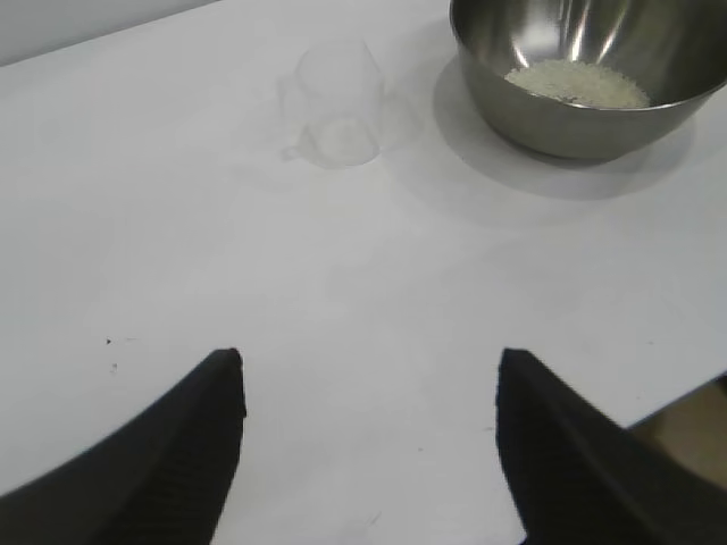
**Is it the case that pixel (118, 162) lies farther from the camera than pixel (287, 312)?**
yes

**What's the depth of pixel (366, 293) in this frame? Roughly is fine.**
about 399 mm

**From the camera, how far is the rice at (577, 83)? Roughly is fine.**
about 510 mm

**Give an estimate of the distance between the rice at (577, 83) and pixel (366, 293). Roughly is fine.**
about 276 mm

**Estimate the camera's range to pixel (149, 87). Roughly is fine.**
about 531 mm

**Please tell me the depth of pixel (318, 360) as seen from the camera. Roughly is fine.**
about 371 mm

